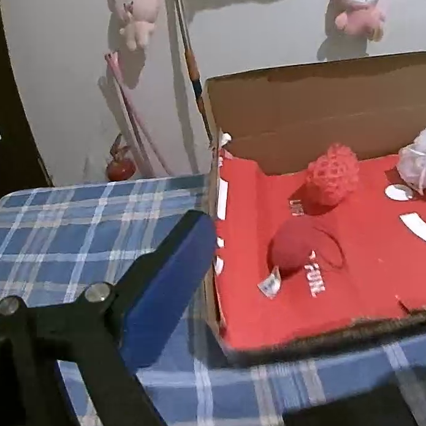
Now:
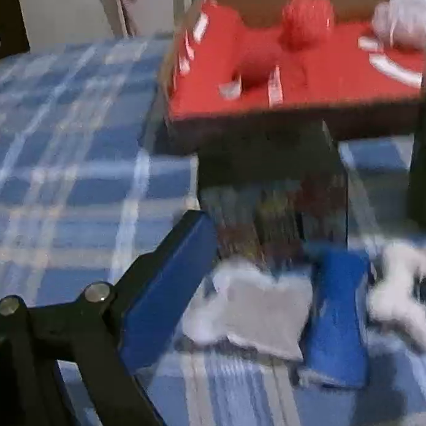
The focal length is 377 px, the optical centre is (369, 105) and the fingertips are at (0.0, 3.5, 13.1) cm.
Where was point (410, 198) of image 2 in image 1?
out of view
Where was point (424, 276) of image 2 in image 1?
out of view
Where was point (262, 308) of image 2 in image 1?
out of view
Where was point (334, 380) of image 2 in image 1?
out of view
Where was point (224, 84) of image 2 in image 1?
[263, 281]
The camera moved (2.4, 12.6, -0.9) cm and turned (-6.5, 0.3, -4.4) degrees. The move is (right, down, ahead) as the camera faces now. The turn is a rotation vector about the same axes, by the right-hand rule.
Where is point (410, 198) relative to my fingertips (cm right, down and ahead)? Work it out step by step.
In image 1: out of view, so can't triangulate
Depth ~ 22.1 cm
Right of the camera ~ 2.5 cm
Down from the camera ~ 5.6 cm
From the fingertips = (right, down, depth) - fingertips = (2.5, 5.6, 22.1) - (0.0, 3.5, 13.1) = (2.5, 2.1, 9.0) cm
Is that point where the fingertips would close? no
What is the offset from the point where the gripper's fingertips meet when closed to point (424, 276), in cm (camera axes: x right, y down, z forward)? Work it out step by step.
In image 1: out of view, so can't triangulate
Depth ~ 17.6 cm
Right of the camera ~ 2.8 cm
Down from the camera ~ 8.7 cm
From the fingertips = (right, down, depth) - fingertips = (2.8, 8.7, 17.6) - (0.0, 3.5, 13.1) = (2.8, 5.2, 4.5) cm
Is that point where the fingertips would close? no
